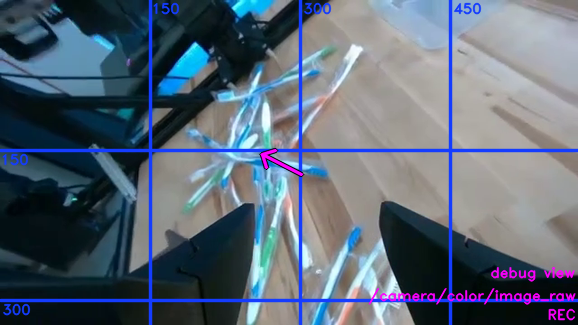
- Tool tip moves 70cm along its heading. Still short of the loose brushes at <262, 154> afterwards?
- no
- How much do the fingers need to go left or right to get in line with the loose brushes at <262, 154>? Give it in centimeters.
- left by 5.9cm
